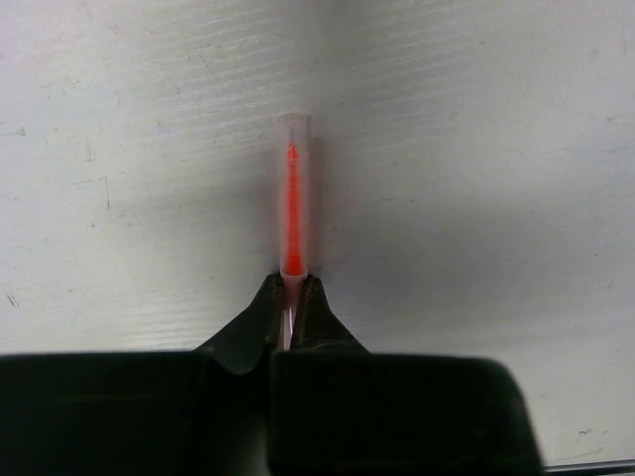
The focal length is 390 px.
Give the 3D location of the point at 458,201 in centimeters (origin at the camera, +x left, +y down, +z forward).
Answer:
(-5.0, -1.3, 12.9)

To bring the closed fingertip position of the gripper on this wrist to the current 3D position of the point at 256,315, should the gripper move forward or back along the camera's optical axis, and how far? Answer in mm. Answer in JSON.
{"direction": "back", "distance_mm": 48}

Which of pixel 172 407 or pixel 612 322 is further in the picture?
pixel 612 322

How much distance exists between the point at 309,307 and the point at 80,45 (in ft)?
0.301

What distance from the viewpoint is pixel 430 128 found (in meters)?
0.114

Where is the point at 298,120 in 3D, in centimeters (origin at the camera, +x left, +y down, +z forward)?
(0.3, -3.5, 11.3)

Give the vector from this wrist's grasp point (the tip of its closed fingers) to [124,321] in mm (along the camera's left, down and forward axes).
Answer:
(73, 17, 13)

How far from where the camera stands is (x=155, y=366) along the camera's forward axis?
3.5cm

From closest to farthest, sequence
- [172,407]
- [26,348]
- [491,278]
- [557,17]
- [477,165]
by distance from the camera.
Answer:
[172,407], [557,17], [477,165], [491,278], [26,348]

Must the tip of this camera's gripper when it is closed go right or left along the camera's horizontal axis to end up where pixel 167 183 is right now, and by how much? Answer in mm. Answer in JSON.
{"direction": "left", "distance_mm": 40}

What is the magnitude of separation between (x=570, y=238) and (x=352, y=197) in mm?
82

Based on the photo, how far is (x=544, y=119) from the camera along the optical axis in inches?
4.44

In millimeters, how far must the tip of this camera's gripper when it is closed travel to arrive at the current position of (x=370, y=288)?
29

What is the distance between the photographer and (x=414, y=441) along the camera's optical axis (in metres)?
0.029

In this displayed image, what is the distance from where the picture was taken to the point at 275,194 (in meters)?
0.127

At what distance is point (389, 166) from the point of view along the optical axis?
12.1 centimetres

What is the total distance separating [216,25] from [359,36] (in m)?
0.036

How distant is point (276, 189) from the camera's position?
12.6cm

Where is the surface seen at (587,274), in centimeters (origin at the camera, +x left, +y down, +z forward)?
(-10.8, 1.3, 14.9)

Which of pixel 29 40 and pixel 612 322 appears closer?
pixel 29 40

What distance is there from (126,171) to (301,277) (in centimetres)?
6.9

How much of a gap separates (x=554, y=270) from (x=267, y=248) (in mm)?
110

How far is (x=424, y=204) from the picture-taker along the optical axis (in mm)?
130

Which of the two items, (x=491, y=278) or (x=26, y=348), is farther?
(x=26, y=348)

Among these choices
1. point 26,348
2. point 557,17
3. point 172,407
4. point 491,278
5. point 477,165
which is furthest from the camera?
point 26,348

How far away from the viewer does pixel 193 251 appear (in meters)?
0.141

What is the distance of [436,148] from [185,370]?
0.102m
